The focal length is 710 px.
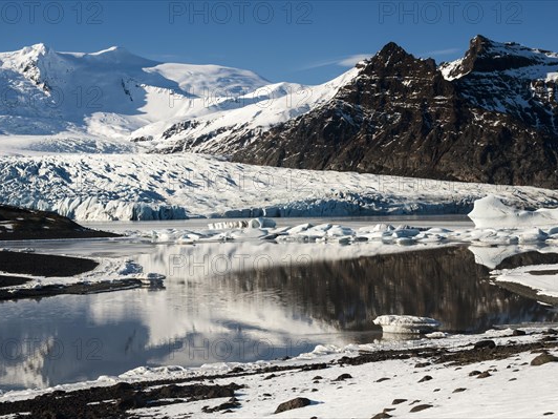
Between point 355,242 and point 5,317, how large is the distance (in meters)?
35.0

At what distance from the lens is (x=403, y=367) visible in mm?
13118

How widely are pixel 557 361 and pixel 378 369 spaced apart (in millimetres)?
3344

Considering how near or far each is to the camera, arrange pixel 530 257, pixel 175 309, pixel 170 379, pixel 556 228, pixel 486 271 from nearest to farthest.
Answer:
1. pixel 170 379
2. pixel 175 309
3. pixel 486 271
4. pixel 530 257
5. pixel 556 228

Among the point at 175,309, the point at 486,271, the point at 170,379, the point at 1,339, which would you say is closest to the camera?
the point at 170,379

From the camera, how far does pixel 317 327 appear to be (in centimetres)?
2026

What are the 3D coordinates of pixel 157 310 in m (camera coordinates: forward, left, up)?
(22.91, 3.90, -3.24)

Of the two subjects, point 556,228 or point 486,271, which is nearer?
point 486,271

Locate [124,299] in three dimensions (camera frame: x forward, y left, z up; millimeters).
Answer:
(24992, 5437, -3170)

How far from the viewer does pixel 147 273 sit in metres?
30.4

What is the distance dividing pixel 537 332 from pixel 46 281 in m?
18.9

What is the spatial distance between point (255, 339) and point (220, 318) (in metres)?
3.25

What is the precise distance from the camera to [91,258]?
37.6 meters

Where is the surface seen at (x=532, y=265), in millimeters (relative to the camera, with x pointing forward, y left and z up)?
(34472, -12203, -2679)

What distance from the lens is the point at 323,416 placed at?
9.86 meters

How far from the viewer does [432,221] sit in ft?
248

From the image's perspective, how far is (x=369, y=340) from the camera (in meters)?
18.1

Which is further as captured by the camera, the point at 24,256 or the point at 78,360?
the point at 24,256

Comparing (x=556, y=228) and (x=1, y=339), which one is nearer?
(x=1, y=339)

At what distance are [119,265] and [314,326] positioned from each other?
16.6 metres

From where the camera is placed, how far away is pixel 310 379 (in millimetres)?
12671

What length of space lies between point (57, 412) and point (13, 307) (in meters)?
13.1

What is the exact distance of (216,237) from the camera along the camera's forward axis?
56452mm
